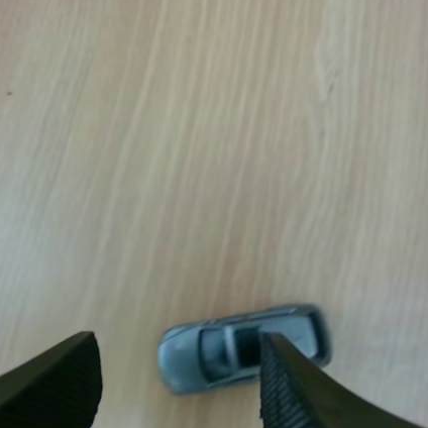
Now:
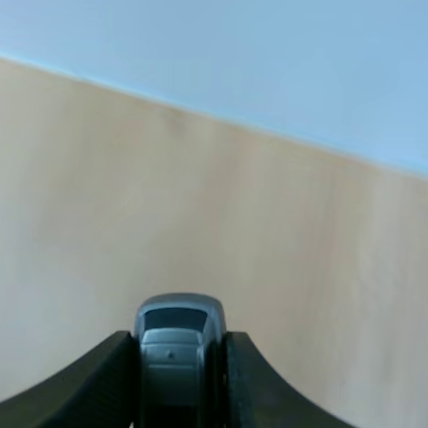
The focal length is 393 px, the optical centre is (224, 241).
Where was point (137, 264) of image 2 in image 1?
[30, 101]
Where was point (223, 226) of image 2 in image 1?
[127, 44]
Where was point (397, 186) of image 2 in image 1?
out of view
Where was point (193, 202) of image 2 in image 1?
[88, 21]
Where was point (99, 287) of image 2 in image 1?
out of view
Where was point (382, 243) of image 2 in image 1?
[320, 39]
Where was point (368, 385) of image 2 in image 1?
[312, 199]
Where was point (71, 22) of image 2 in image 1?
out of view
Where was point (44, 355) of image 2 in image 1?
out of view
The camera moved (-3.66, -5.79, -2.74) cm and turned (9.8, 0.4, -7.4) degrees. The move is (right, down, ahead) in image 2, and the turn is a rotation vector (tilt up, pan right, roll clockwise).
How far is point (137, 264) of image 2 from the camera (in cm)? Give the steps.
In image 1: (30, 101)
Lens distortion: small
With the camera's turn undone = (30, 101) rotated by (-9.8, -0.4, 7.4) degrees = (51, 150)
Parallax in y = 150 - 264 = -114 px
Pixels from centre = 150 - 241 = -91 px
Depth = (focal length * move down - pixels from centre * move ahead) / parallax = (393 * (-5.79) - (-91) * (-2.74)) / (-114) = (-2275.47 - 249.34) / (-114) = -2524.81 / (-114) = 22.1 cm
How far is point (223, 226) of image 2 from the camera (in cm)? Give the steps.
In image 1: (127, 44)
Lens distortion: small
With the camera's turn undone = (127, 44) rotated by (-9.8, -0.4, 7.4) degrees = (151, 112)
Parallax in y = 112 - 226 = -114 px
Pixels from centre = 112 - 241 = -129 px
Depth = (focal length * move down - pixels from centre * move ahead) / parallax = (393 * (-5.79) - (-129) * (-2.74)) / (-114) = (-2275.47 - 353.46) / (-114) = -2628.93 / (-114) = 23.1 cm
